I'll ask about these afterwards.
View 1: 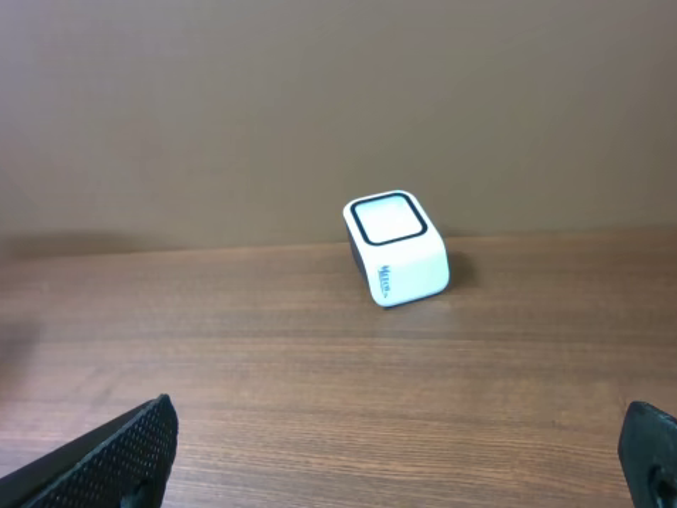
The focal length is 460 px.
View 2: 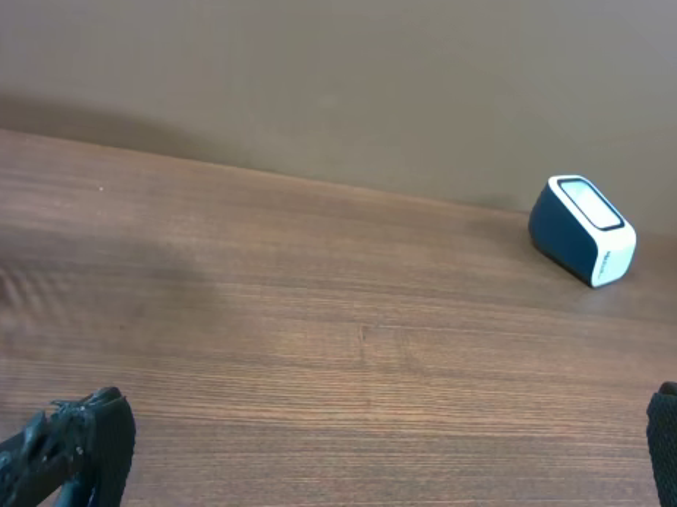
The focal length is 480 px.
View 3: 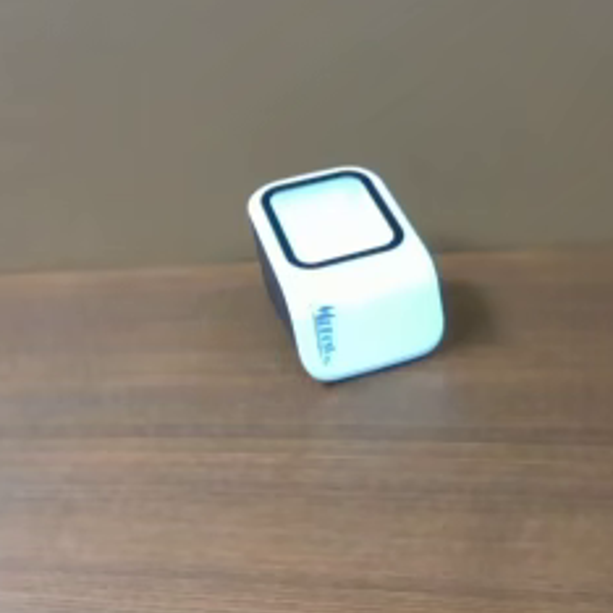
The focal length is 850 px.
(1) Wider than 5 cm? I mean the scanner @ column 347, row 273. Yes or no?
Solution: yes
